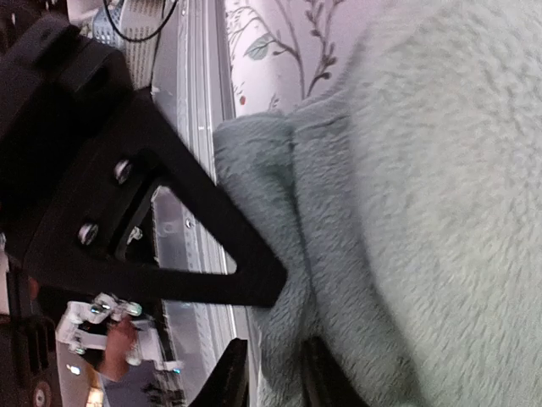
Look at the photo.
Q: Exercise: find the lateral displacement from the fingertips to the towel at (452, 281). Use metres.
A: Right by 0.035m.
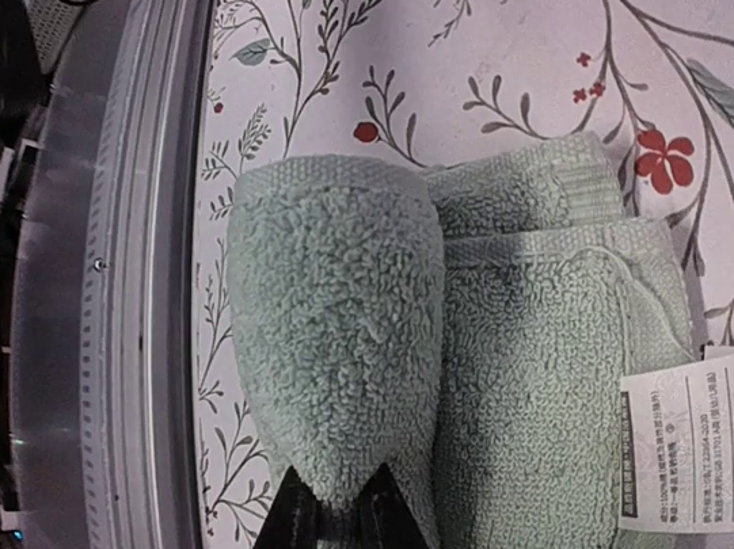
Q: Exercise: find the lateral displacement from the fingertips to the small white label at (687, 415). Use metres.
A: Right by 0.067m.
